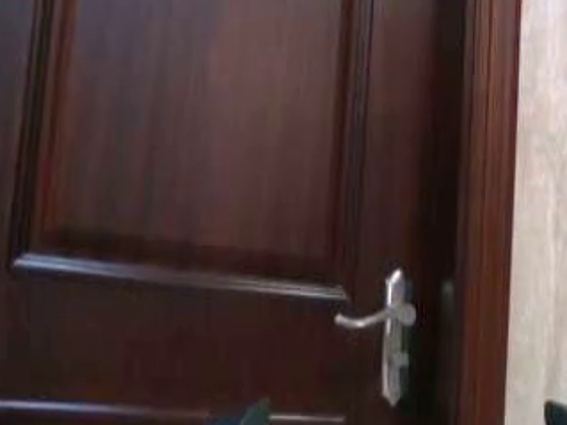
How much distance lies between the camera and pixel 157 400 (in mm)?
803

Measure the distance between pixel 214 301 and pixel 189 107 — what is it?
204 millimetres

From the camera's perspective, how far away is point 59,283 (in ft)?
2.611

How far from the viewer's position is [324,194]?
85.2cm

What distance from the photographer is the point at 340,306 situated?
2.766ft

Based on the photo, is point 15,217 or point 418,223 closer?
point 15,217

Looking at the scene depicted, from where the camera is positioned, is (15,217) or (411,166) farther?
(411,166)

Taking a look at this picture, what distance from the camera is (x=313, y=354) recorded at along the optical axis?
2.736 feet

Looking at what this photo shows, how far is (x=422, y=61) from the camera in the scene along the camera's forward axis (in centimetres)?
88.2

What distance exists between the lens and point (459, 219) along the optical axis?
2.580 ft

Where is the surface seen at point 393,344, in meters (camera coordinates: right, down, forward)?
(0.163, 0.145, 0.836)

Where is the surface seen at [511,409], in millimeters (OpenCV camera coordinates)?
(317, 207, 763)

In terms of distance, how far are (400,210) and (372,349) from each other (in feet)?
0.532

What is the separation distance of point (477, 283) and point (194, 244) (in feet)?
1.276

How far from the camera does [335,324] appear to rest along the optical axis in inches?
33.07

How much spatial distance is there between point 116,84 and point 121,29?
0.057 m

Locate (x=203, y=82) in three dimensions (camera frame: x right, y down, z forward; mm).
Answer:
(-107, -136, 838)

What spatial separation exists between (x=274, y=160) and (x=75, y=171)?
0.851 ft

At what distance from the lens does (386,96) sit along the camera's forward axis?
87.2cm

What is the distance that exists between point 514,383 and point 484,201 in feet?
0.645
